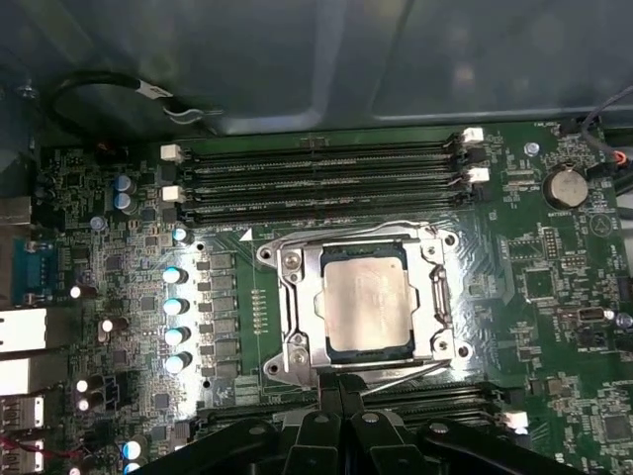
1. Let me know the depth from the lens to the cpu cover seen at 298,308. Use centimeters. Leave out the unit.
18.8
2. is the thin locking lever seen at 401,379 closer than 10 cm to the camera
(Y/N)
N.
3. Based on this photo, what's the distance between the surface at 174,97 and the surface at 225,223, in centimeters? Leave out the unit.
6.1
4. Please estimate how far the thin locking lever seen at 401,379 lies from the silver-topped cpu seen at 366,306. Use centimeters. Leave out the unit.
4.0
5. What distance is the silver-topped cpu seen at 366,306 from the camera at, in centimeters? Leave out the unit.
18.7
